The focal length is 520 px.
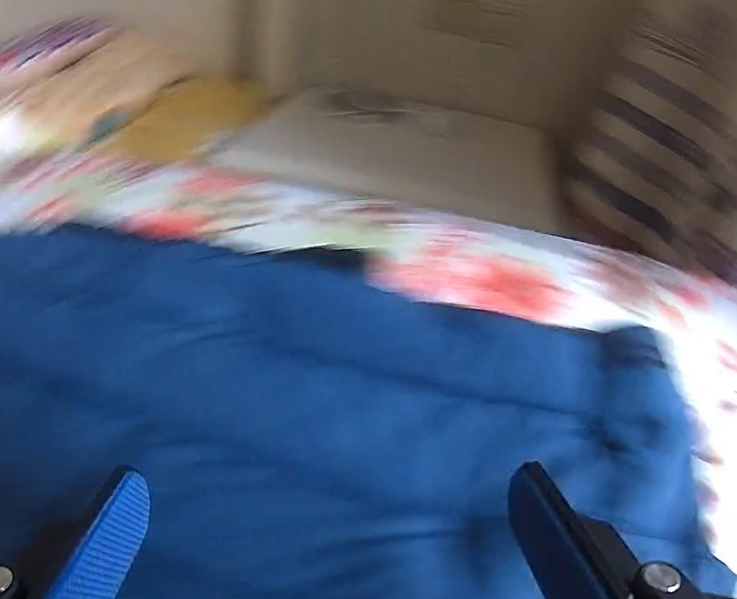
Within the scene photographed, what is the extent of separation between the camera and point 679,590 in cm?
6.4

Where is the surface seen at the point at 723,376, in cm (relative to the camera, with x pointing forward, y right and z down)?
(29.0, 23.9, 4.6)

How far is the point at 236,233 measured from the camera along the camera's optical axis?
341mm

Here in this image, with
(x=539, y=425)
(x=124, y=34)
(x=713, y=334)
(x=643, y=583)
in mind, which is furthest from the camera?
(x=124, y=34)

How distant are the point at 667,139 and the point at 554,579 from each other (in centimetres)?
72.8

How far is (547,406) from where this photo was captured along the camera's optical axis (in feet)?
0.686

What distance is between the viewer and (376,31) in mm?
951

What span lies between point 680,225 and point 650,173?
85 mm

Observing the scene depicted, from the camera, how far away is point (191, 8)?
949mm

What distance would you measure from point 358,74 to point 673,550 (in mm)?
1026

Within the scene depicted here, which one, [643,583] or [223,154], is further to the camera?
[223,154]

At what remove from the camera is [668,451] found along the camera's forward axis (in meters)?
0.185

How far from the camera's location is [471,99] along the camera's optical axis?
39.19 inches

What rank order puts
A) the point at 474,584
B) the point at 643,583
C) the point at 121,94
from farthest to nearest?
the point at 121,94 → the point at 474,584 → the point at 643,583

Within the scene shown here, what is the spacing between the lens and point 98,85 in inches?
31.51

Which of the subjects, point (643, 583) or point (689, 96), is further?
point (689, 96)

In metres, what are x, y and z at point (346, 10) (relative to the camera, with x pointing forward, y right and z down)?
(0.935, -0.034, -0.576)

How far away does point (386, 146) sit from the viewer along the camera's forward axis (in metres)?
0.820

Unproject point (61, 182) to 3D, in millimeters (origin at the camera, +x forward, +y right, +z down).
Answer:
(379, -254, -102)

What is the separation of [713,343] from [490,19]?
2.644 ft

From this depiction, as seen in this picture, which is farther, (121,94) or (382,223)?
(121,94)

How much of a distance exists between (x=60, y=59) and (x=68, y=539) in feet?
3.354

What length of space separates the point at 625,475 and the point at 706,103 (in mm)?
635
